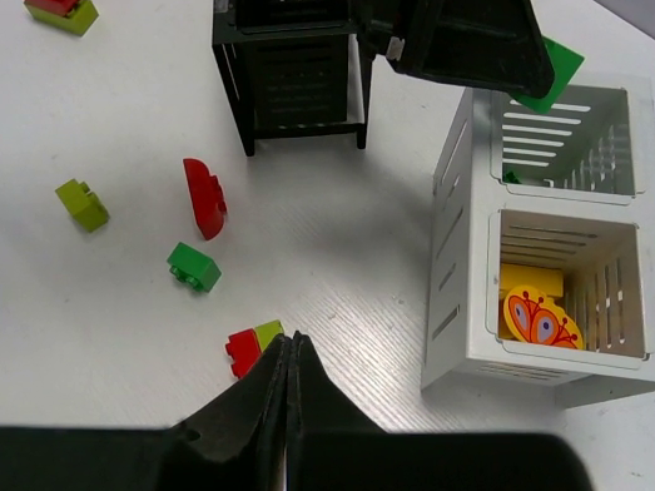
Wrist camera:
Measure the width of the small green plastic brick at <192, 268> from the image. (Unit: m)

0.026 m

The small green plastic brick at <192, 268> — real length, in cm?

4.2 cm

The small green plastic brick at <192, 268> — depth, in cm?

37.6 cm

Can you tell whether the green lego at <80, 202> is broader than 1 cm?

Yes

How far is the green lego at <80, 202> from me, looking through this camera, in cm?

40.0 cm

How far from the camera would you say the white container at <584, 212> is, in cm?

26.8 cm

